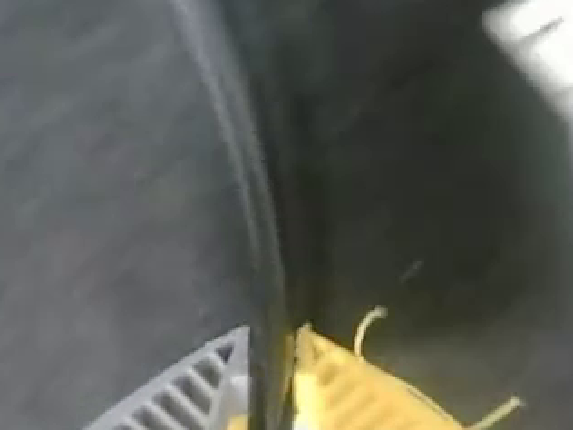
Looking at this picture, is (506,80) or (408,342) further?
(408,342)

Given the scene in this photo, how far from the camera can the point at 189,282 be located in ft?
0.425

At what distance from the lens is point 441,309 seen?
0.130 m

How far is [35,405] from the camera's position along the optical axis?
0.486ft

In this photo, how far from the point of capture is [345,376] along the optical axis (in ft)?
0.391

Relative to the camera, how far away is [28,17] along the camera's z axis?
0.339 feet

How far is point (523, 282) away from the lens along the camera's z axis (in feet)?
0.410

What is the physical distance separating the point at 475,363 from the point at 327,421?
38 millimetres

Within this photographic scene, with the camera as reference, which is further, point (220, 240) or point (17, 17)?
point (220, 240)

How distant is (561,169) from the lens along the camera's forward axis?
112 millimetres

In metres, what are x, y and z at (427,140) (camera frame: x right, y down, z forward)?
(0.019, -0.010, 0.111)

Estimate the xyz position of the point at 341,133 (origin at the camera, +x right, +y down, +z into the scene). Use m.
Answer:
(0.008, -0.011, 0.112)

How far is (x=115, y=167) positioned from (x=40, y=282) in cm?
2.6

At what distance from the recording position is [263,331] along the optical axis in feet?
0.427

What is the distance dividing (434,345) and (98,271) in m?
0.055

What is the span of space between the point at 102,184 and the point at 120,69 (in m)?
0.018

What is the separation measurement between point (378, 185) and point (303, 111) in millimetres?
16

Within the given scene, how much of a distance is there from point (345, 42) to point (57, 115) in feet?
0.129

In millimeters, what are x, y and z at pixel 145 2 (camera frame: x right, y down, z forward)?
(-17, -26, 102)

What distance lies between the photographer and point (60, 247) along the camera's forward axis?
0.126m
